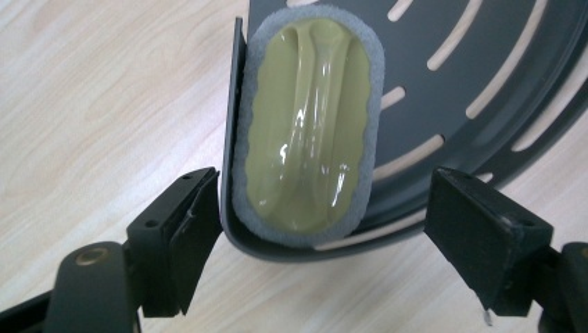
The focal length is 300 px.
- is pixel (441, 31) closer than 30 centimeters to the camera
Write 1 for yes and 0 for no.
- 1
- Distance between pixel (322, 22) and pixel (447, 118) please
Tell me briefly.
- About 10.4 centimeters apart.
- camera to pixel (322, 22) distance pls
Tell me briefly.
- Looks like 15.1 centimeters.
- How much distance separates the camera from pixel (447, 118)? Tell me briefly.
- 19.5 centimeters from the camera.
- How far away from the viewer does pixel (176, 47) sit? Tell me briefly.
- The camera is 18.8 centimeters from pixel (176, 47).
- Depth of pixel (171, 77) from the viewer? Tell me briefly.
- Around 18.9 centimeters.
